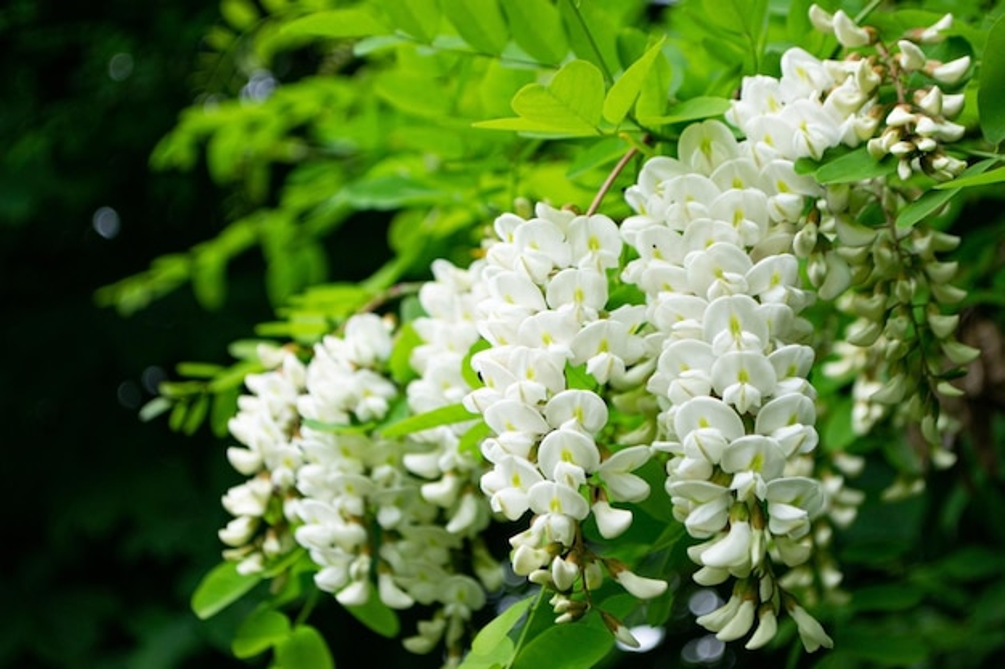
Estimate depth: the green leaf at column 559, row 103.
(A) 113 cm
(B) 56 cm
(B) 56 cm
Estimate depth: the white flower at column 557, row 501.
(A) 476 cm
(B) 52 cm
(C) 228 cm
(D) 109 cm
(B) 52 cm
Estimate depth: the leaf stem at column 610, row 180.
(A) 109 cm
(B) 31 cm
(C) 58 cm
(C) 58 cm
Estimate depth: the surface at column 305, row 441.
(A) 65 cm
(B) 120 cm
(A) 65 cm
